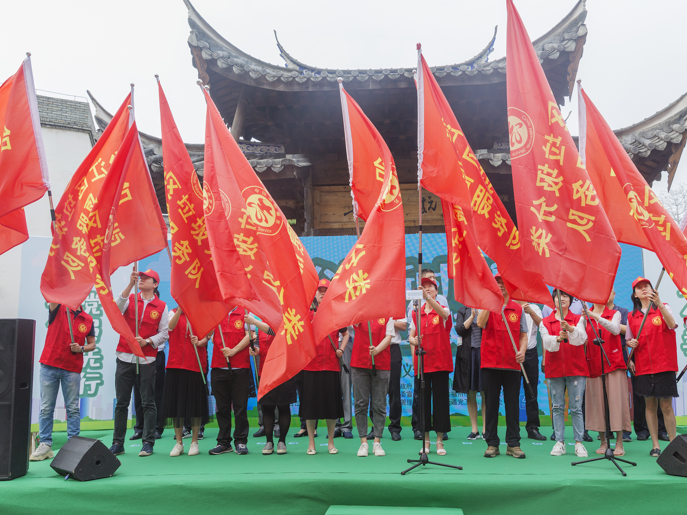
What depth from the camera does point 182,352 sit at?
542 cm

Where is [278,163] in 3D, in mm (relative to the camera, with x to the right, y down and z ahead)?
(-947, -1387, 7618)

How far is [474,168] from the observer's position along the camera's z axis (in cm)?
441

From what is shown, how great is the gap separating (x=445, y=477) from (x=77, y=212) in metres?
3.88

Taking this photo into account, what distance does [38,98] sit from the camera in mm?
20946

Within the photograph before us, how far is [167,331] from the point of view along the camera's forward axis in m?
5.57

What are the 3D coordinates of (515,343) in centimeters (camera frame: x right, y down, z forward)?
(172, 86, 501)

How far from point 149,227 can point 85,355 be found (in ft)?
11.1

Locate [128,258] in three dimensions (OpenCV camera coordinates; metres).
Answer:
(-2.07, 0.01, 5.08)

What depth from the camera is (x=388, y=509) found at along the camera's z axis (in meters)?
3.57

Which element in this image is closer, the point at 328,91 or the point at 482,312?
the point at 482,312

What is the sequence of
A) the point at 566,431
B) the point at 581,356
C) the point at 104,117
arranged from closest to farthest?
the point at 581,356 < the point at 566,431 < the point at 104,117

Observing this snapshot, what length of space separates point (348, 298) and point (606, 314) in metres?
2.90

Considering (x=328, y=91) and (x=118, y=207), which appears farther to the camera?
(x=328, y=91)

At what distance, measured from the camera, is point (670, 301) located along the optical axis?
6804 mm

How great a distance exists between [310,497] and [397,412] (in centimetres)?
273

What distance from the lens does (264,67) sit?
25.6ft

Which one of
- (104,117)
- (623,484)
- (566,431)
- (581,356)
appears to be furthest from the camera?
(104,117)

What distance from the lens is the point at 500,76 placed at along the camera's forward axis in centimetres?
713

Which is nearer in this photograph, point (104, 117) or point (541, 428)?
point (541, 428)

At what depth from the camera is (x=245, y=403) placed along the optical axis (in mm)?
5436

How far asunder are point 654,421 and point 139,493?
14.9 ft

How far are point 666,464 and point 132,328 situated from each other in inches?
198
